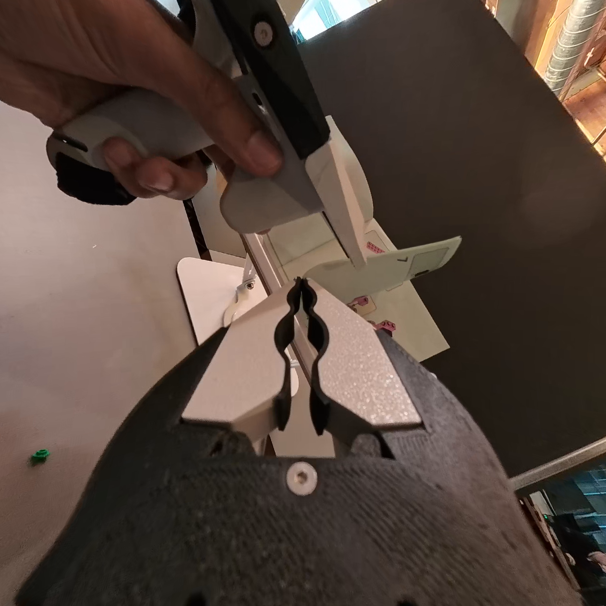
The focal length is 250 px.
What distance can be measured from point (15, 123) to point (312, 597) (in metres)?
0.414

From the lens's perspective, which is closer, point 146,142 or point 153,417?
point 153,417

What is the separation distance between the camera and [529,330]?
0.213 meters

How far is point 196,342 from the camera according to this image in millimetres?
301

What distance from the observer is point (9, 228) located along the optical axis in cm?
20.7

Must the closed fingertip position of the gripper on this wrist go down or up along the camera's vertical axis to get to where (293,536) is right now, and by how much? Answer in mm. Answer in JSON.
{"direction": "down", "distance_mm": 54}

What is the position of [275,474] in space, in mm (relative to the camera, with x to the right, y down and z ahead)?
(-5, 34, 50)

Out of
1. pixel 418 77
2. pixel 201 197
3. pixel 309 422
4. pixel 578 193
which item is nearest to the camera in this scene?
pixel 578 193

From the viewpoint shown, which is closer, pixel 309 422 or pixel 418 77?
pixel 418 77

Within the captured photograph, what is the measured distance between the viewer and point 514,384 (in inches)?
8.33

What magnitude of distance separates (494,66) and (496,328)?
23.9 cm

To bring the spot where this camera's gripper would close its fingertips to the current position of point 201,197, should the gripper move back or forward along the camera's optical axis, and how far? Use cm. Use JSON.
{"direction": "forward", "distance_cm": 28.8}

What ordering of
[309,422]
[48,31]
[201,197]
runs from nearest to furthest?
[48,31] < [309,422] < [201,197]

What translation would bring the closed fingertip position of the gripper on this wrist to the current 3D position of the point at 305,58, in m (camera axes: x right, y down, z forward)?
(0.002, -0.237, 0.109)

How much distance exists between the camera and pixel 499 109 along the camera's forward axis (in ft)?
0.751

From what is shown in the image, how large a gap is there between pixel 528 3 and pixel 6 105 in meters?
4.083

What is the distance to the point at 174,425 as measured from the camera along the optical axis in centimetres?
6.3

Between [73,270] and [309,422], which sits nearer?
[73,270]

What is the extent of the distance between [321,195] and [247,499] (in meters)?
0.108

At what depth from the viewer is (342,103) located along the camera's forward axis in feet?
0.822

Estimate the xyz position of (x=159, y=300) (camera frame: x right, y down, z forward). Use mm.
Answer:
(-161, -2, 286)

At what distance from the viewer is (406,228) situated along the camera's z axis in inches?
9.10

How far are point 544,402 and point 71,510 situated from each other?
0.356 metres

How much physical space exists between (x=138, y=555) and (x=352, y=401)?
0.166 ft

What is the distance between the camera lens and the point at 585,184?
0.214 meters

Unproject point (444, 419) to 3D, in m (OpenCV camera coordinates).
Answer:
(0.036, 0.030, 0.065)

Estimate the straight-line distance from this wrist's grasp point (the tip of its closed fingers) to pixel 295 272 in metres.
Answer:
0.082
